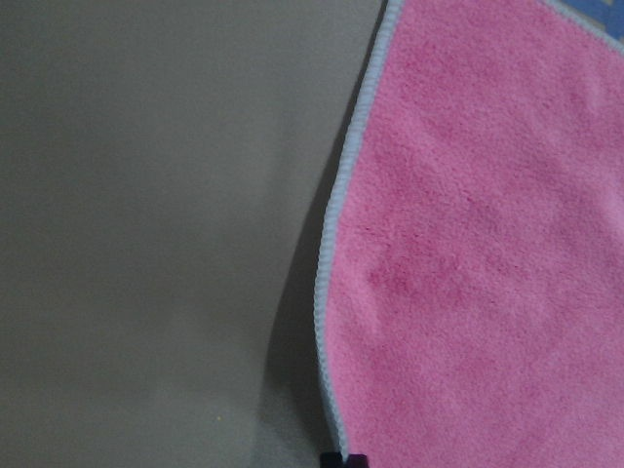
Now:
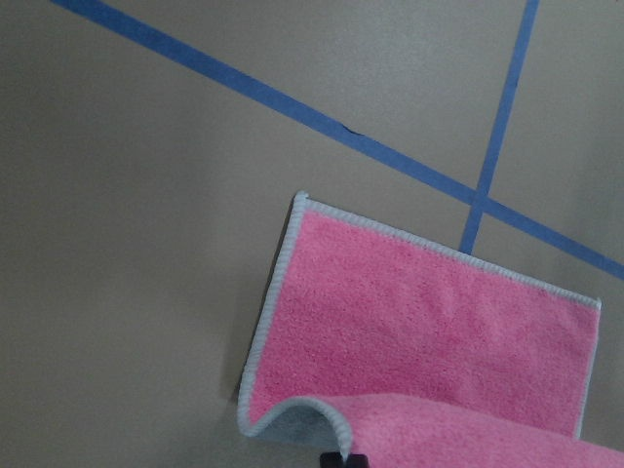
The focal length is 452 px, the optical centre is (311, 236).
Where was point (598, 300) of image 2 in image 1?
out of view
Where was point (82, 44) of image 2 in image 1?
out of view
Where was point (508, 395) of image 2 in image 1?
out of view
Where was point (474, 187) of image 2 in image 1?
[608, 2]
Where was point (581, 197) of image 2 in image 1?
out of view
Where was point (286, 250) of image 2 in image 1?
[379, 70]
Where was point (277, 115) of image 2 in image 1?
out of view
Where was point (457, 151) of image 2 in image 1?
out of view
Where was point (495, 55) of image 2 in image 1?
out of view
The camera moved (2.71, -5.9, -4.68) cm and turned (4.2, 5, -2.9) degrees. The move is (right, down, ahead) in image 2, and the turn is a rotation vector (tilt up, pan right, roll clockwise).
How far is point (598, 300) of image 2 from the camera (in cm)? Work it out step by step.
In image 1: out of view, so can't triangulate
Estimated depth: about 32.0 cm
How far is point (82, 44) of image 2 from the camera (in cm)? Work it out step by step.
In image 1: out of view, so can't triangulate
Estimated depth: about 20.2 cm
